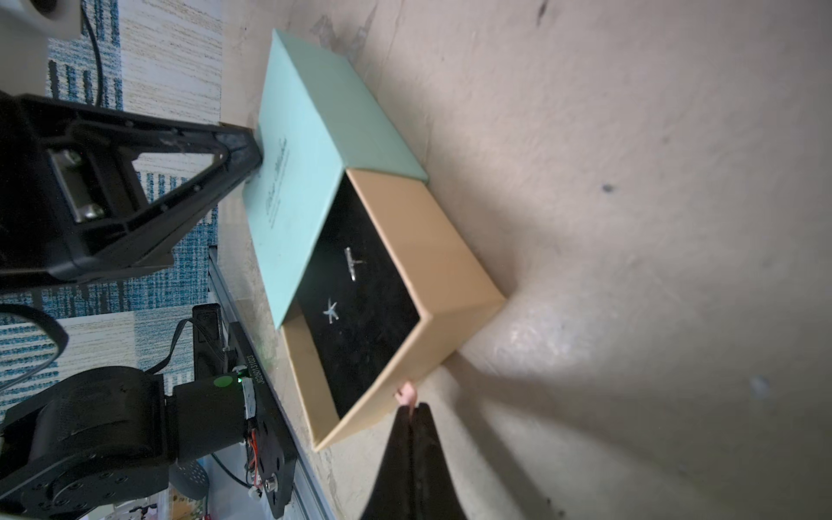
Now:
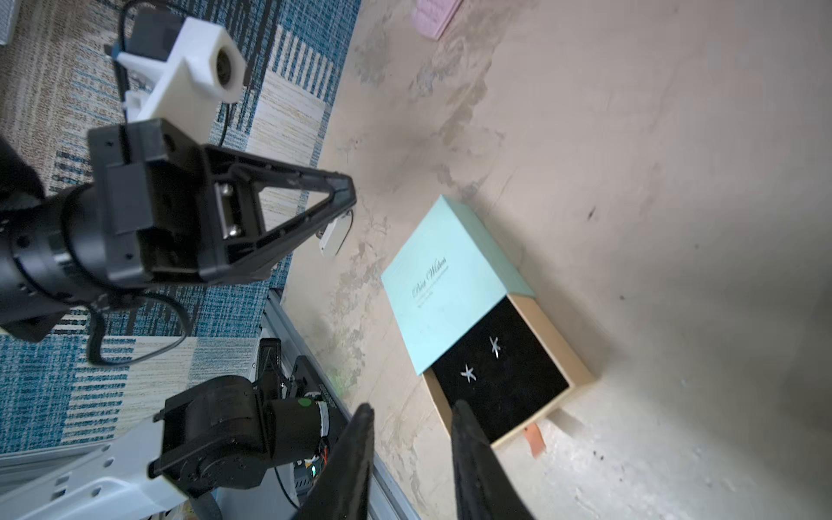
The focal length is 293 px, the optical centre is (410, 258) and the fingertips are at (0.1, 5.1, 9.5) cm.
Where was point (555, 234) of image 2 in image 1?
[477, 78]
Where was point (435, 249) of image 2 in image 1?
[278, 129]
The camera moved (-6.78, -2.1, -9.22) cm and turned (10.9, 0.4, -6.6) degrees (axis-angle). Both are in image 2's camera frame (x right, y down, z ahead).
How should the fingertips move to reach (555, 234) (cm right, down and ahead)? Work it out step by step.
In image 1: (477, 78)
Lens distortion: small
Without the rotation = (477, 78) rotated by (-10.9, -0.4, 6.6) degrees = (485, 155)
Shift in y = 155 - 234 = -79 px
Pixels from centre = 155 - 258 = -103 px
Depth = (focal length · move down - pixels from centre · move ahead) / shift = (293 · (-2.1) - (-103) · (-9.22)) / (-79) = (-615.3 - 949.66) / (-79) = -1564.96 / (-79) = 19.8 cm
Right of the camera = (x - centre x) · depth / focal length = (555 - 410) · 19.8 / 293 = 9.8 cm
Down from the camera = (y - centre y) · depth / focal length = (234 - 258) · 19.8 / 293 = -1.6 cm
From the fingertips = (right, down, depth) - fingertips = (9.8, -1.6, 19.8) - (0.1, 5.1, 9.5) = (9.7, -6.7, 10.3) cm
Between the fingers? no
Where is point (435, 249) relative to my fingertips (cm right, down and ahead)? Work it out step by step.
In image 1: (278, 129)
Lens distortion: small
Without the rotation = (278, 129) rotated by (-10.9, -0.4, 6.6) degrees = (296, 178)
Shift in x = 296 - 435 = -139 px
Pixels from centre = 296 - 410 = -114 px
Depth = (focal length · move right - pixels from centre · move ahead) / shift = (293 · (-6.78) - (-114) · (-9.22)) / (-139) = (-1986.54 - 1051.08) / (-139) = -3037.62 / (-139) = 21.9 cm
Right of the camera = (x - centre x) · depth / focal length = (435 - 410) · 21.9 / 293 = 1.9 cm
Down from the camera = (y - centre y) · depth / focal length = (249 - 258) · 21.9 / 293 = -0.7 cm
From the fingertips = (right, down, depth) - fingertips = (1.9, -0.7, 21.9) - (0.1, 5.1, 9.5) = (1.8, -5.8, 12.4) cm
Between the fingers? no
